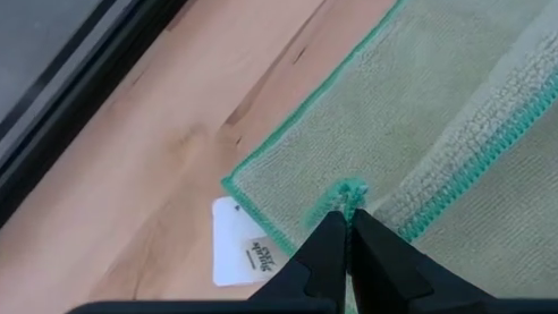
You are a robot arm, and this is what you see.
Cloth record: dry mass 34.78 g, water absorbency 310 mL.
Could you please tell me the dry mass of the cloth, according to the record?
34.78 g
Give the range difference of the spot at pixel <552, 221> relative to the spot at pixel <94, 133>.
-11.5 centimetres.
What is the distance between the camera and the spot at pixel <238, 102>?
23.8 centimetres.
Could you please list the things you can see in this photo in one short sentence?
A cloth with a white tag, a wooden surface, a dark-edged object in the corner and a black gripper are in view.
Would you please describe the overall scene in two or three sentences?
A pale green cloth with brighter green stitched edges lies on a light wooden surface, and part of it is folded over. The black jaws of a gripper are at the bottom, where the cloth is bunched up between them. A grey object with a black edge sits in the upper left corner.
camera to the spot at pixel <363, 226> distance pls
9.0 centimetres.
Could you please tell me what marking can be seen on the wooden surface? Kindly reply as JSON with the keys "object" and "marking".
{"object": "wooden surface", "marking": "darker brown grain streaks and a knot-like spot"}
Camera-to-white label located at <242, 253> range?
20.8 centimetres.
